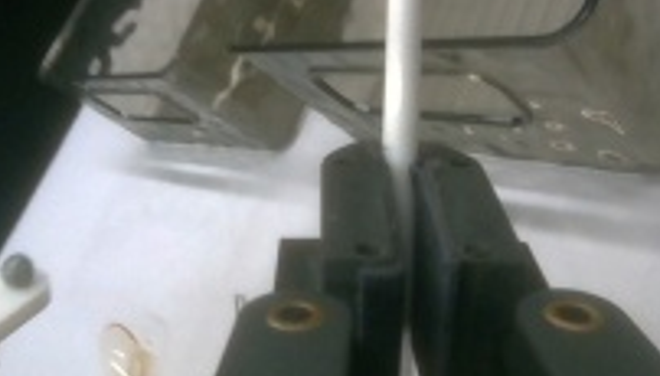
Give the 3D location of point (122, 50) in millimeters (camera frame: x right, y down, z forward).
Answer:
(-130, -87, 444)

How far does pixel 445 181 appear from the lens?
0.091 meters

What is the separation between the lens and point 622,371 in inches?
2.40

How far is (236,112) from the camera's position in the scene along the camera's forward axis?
1.082ft

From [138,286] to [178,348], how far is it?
0.061 m

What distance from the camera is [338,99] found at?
10.65 inches

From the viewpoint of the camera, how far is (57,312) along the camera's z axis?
43.2cm

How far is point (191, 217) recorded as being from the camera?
38.0cm

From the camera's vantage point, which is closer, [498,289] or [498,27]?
[498,289]

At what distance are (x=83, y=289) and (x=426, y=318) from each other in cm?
37.4

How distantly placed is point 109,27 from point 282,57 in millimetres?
227

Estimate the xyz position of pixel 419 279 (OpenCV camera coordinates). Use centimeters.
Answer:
(1.1, 1.1, 9.0)

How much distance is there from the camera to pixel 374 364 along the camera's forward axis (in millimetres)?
77

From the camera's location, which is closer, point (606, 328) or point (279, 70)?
point (606, 328)

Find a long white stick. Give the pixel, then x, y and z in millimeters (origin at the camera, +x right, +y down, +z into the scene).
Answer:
(403,4), at (10, -26, 98)

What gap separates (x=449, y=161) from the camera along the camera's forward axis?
0.096 meters

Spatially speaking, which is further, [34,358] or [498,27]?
[34,358]

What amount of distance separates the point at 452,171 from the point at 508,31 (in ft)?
0.672
